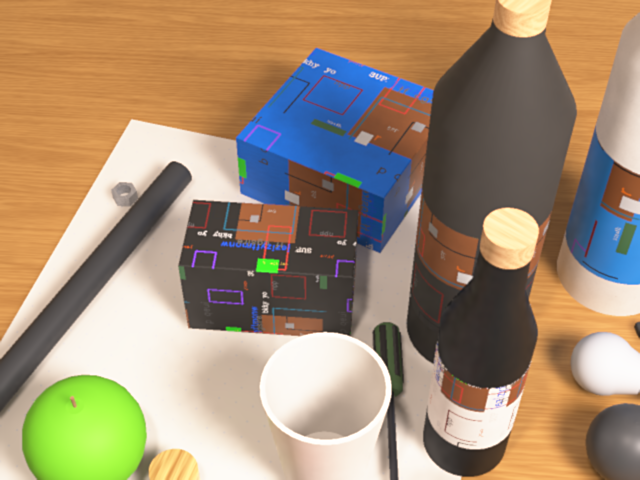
Prompt: Give me the depth of the box seen at (340, 144).
[A] 838 mm
[B] 1521 mm
Response: A

Prompt: Give me the depth of the bottle seen at (488, 156).
[A] 429 mm
[B] 304 mm
[C] 604 mm
[D] 216 mm
Response: C

Prompt: Give me the depth of the surface at (590, 368).
[A] 738 mm
[B] 1334 mm
Response: A

Prompt: Give me the depth of the surface at (94, 158).
[A] 535 mm
[B] 926 mm
Response: B

Prompt: Give me the depth of the cup seen at (325, 405).
[A] 719 mm
[B] 1534 mm
[C] 3273 mm
[D] 6984 mm
Response: A

Prompt: Give me the depth of the screwdriver seen at (393, 360).
[A] 760 mm
[B] 370 mm
Response: A

Prompt: Measure the straight-line distance from the surface at (372, 477) to the box seen at (340, 144).
[A] 272 mm
[B] 465 mm
[C] 794 mm
Response: A

